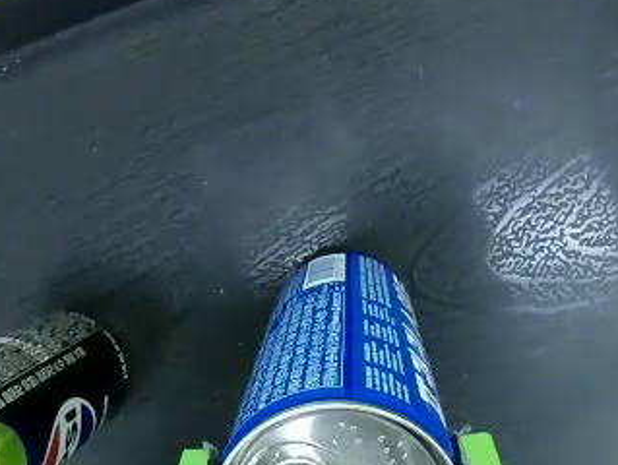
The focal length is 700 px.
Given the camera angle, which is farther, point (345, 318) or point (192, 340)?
point (192, 340)

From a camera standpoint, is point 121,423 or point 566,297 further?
point 121,423

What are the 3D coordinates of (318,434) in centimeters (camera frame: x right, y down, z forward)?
(0.2, 3.8, 12.8)

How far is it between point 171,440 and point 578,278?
19.4 centimetres

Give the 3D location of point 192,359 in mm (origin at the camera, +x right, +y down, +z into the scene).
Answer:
(-51, 55, 302)

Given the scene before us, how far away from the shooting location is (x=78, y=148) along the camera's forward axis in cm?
29.7

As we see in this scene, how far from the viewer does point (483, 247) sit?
286 millimetres

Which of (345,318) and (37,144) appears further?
(37,144)

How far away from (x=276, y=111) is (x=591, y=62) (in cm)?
13.4

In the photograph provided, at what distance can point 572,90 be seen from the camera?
0.276m

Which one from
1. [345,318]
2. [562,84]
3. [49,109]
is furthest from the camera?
[49,109]

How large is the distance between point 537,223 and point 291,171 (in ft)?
0.343

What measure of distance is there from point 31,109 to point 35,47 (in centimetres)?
2.8

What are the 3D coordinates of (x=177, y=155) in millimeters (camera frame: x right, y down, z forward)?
(-56, -33, 294)

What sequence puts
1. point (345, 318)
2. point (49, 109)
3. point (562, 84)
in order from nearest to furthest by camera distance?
1. point (345, 318)
2. point (562, 84)
3. point (49, 109)

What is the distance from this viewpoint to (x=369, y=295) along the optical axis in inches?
8.11

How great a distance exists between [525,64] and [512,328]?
110 mm

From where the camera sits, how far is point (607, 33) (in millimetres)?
271

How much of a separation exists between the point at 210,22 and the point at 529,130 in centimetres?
14.0

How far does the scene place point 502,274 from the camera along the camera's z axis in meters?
0.286

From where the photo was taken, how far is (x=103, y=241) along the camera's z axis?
0.985 feet

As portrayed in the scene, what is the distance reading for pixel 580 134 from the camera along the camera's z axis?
0.909 ft

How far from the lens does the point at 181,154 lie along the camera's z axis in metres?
0.293
